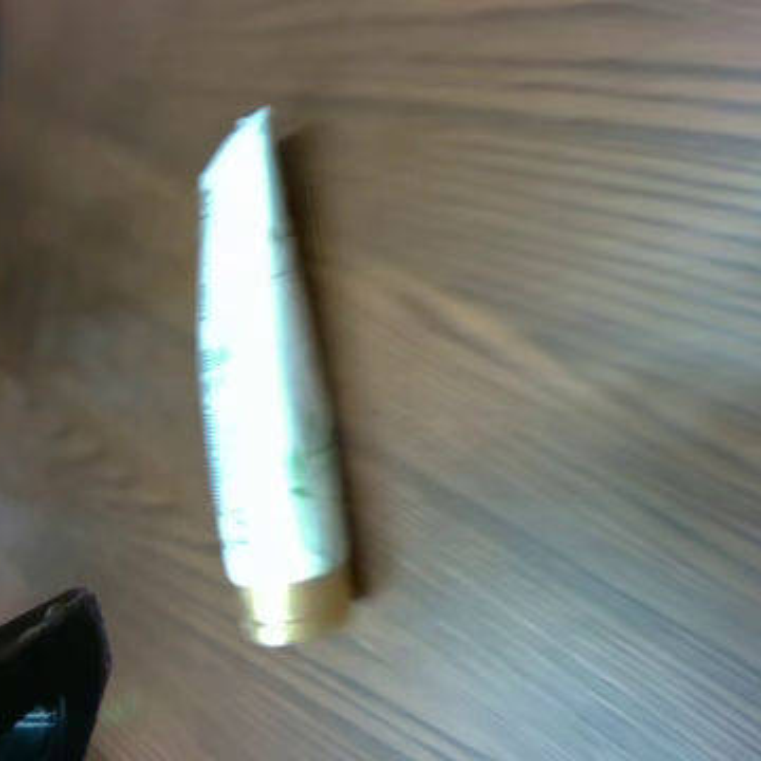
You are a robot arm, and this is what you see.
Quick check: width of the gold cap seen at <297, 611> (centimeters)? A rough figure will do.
2 cm
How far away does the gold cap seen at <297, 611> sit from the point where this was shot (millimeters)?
280 mm
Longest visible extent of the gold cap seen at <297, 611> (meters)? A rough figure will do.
0.05 m
